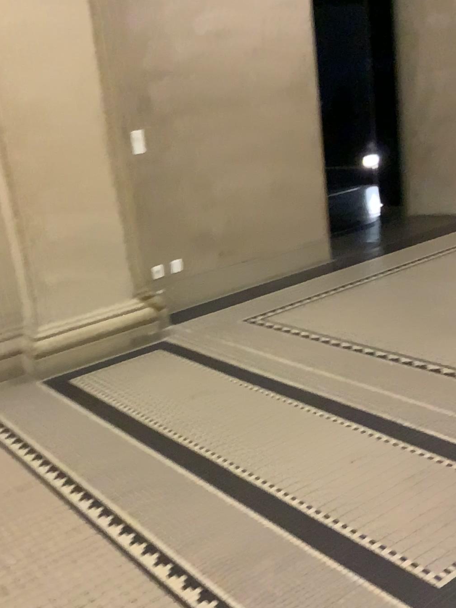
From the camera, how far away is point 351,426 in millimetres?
3006

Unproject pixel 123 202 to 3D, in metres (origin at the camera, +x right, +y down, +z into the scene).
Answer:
(-0.64, -0.62, 4.38)

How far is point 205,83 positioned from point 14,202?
5.67ft

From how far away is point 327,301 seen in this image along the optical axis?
4704 mm

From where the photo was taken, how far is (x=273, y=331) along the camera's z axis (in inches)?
167

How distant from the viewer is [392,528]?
229 centimetres

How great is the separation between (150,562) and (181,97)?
3.36 meters

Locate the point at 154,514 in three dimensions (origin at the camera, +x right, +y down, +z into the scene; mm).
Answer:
(-257, 736, 2516)

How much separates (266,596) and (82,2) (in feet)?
10.4

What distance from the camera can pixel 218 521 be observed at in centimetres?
244

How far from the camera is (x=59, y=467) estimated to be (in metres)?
2.94

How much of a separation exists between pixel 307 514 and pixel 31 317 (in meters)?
2.25

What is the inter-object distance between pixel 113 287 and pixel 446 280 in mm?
2158

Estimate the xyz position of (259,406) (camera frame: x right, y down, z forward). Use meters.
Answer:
(0.14, 0.47, 3.31)

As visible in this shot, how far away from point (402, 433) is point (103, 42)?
9.56 ft

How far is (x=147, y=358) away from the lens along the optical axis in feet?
13.4

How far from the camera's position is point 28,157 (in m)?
3.86

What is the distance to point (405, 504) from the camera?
7.87 feet
